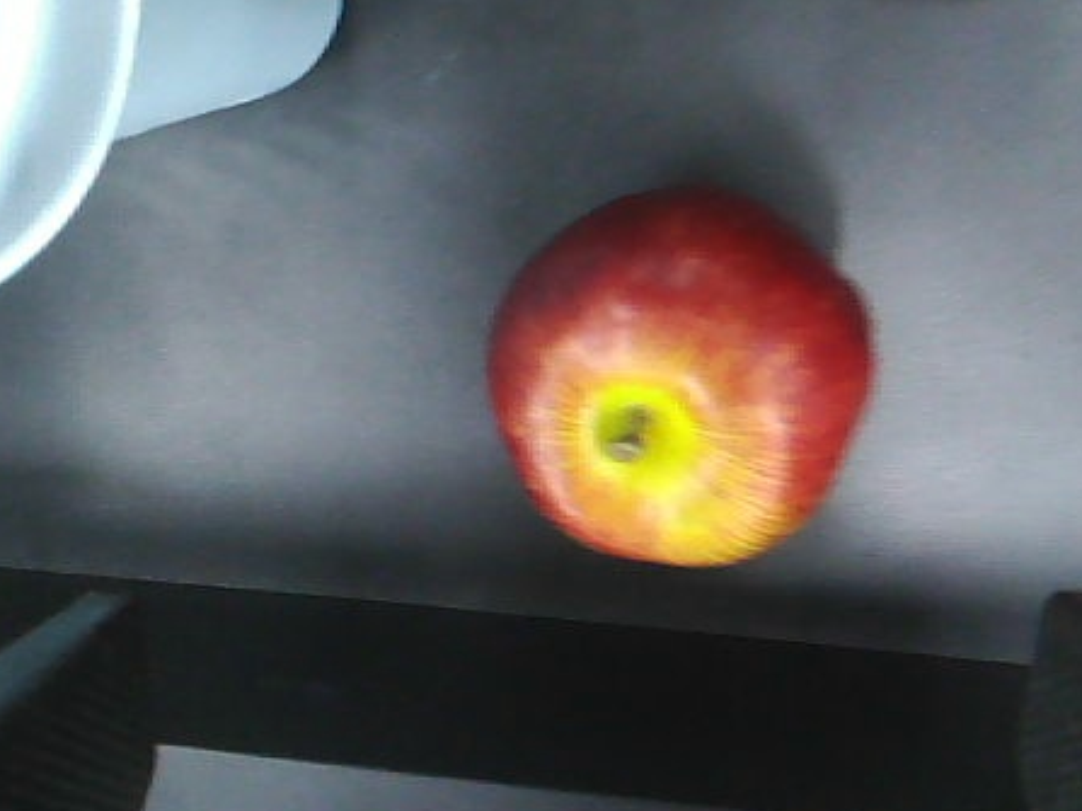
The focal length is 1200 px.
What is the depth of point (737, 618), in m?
0.31
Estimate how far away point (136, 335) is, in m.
0.32
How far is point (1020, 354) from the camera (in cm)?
27.6
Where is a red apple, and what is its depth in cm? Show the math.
Location: (681, 354)
Edge pixels: (536, 257), (817, 502)
Size in pixels = √((817 - 536)² + (502 - 257)²) = 373 px
Actual size ≈ 7.0 cm
Depth = focal length · actual size / size in pixels = 1200 · 7.0 / 373 = 22.5 cm
